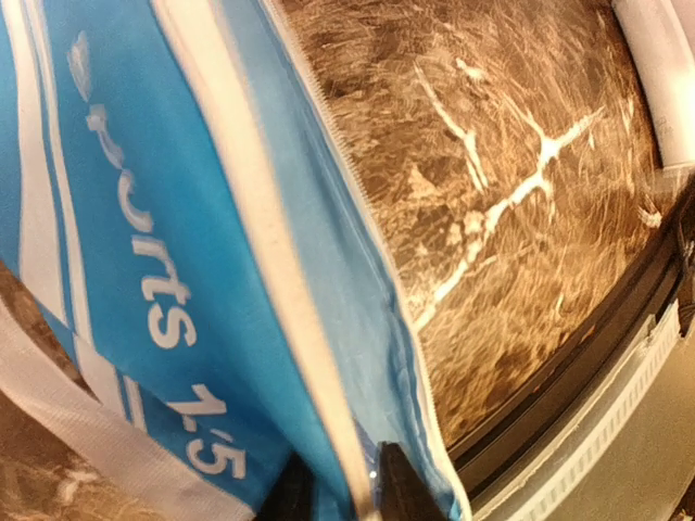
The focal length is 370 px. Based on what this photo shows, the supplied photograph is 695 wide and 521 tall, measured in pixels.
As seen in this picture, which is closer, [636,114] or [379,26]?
[379,26]

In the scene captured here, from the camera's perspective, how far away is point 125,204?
0.12m

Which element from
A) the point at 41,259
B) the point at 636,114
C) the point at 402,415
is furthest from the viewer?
the point at 636,114

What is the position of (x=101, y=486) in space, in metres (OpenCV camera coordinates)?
(-0.099, 0.094, 0.114)

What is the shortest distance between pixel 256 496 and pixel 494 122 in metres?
0.21

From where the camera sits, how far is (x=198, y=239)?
121 mm

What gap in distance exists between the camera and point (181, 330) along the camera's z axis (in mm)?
120

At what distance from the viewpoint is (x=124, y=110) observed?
0.12m

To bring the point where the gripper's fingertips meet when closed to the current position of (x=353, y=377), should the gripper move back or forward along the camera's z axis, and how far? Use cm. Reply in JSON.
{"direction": "forward", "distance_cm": 5.1}

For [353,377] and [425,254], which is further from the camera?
[425,254]

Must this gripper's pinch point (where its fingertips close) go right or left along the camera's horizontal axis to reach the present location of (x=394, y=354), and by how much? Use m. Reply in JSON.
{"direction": "right", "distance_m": 0.021}

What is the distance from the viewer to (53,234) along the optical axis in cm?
11.0

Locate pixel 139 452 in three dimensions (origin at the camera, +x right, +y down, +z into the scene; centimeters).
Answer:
(-7.8, 7.4, 11.8)

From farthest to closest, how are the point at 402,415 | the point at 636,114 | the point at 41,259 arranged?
the point at 636,114 > the point at 402,415 > the point at 41,259

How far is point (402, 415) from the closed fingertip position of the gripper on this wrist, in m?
0.07

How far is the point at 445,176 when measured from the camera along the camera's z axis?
0.553 ft

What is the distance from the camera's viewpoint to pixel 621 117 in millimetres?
235

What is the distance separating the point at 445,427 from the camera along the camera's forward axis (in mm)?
167

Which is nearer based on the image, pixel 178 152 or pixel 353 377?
pixel 178 152

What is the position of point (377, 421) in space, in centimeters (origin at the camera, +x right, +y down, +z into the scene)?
(1.6, 6.7, 14.6)

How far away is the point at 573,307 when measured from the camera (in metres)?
0.20

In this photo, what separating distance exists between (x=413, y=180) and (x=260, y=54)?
0.09 m

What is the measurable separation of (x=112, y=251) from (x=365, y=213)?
0.10 m

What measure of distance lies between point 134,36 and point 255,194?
0.08 metres

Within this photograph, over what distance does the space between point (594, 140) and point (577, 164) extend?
0.122ft

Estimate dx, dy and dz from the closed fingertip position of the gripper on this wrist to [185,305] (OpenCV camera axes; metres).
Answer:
(-0.055, -0.039, 0.027)

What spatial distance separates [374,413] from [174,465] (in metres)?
0.09
